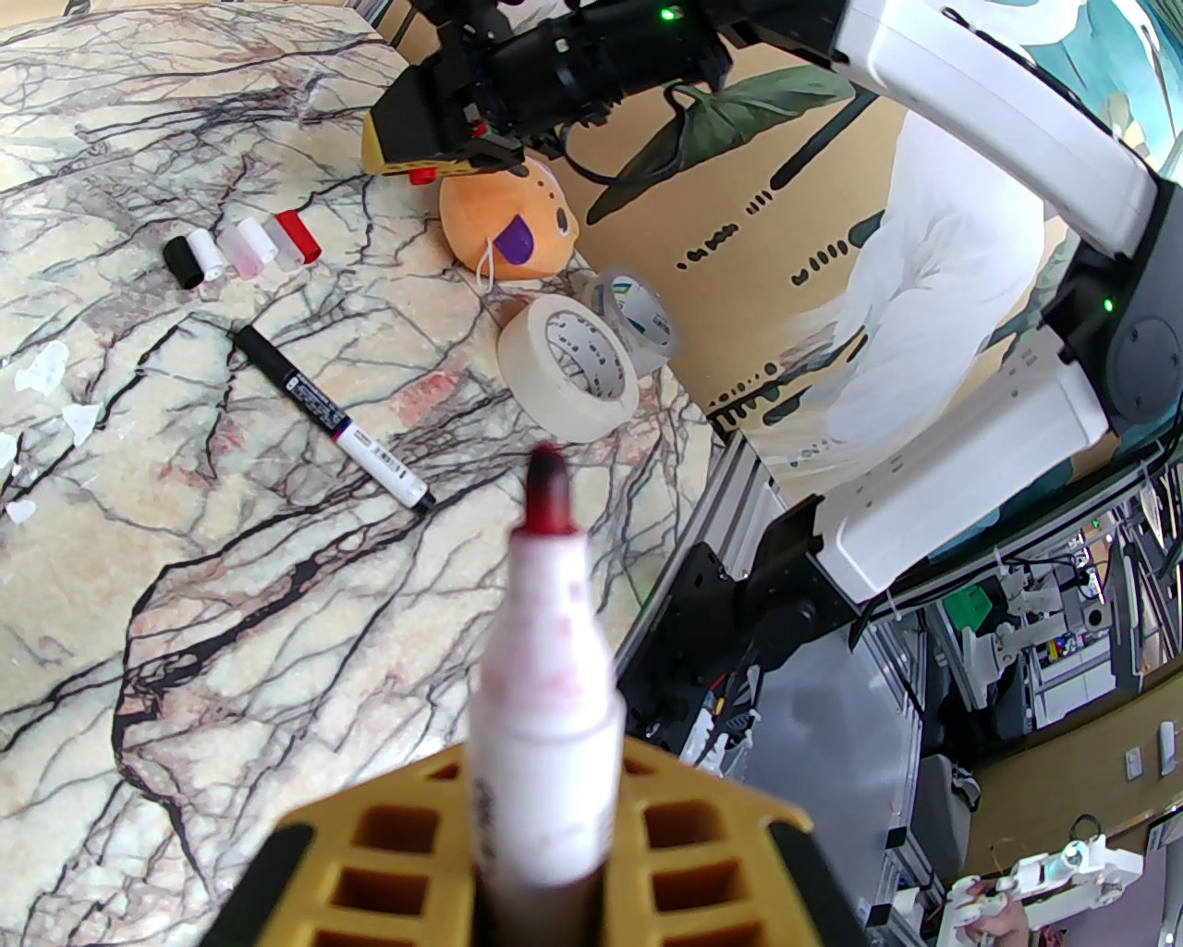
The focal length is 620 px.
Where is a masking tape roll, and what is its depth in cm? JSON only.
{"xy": [565, 366], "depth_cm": 45.4}
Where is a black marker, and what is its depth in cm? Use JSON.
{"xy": [264, 356], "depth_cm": 30.5}
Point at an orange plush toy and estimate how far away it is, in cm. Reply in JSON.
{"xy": [511, 225], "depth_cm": 41.3}
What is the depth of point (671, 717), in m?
0.384
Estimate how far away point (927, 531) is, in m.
0.289
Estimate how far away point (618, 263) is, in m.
0.664
